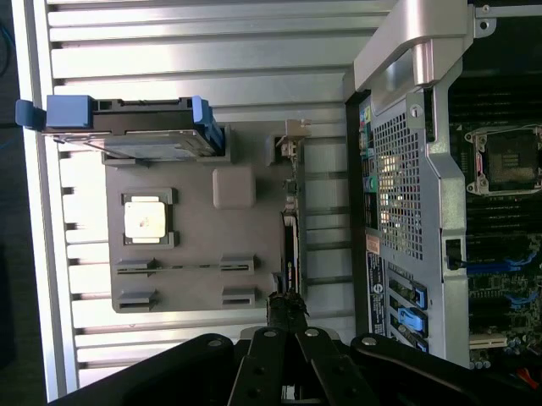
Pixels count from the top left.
### which of point (473, 228) and point (391, 17) does the camera see from farther away
Reply in plain English.
Of the two, point (473, 228) and point (391, 17), the farther is point (473, 228).

### which of point (158, 200) and point (389, 61) does the camera see from farther away
Reply in plain English.
Of the two, point (158, 200) and point (389, 61), the farther is point (158, 200).

### If I'm looking through this camera, how far away is point (223, 84)? Reply in plain English.
Point (223, 84) has a depth from the camera of 0.369 m.

### How far away from the viewer does point (105, 37) sit? Reply in plain English.
The z-distance from the camera to point (105, 37) is 0.366 m.

### Can you tell how far point (371, 101) is from the camera? Reply in plain English.
Relative to the camera, point (371, 101) sits at a depth of 0.322 m.

### Point (389, 61) to point (371, 101), how far? Reply in plain English.
The 3D distance between point (389, 61) and point (371, 101) comes to 0.079 m.

### Could you work out the distance between point (473, 228) and point (223, 84)? Reply in plain English.
Straight-line distance, point (473, 228) to point (223, 84): 0.319 m.

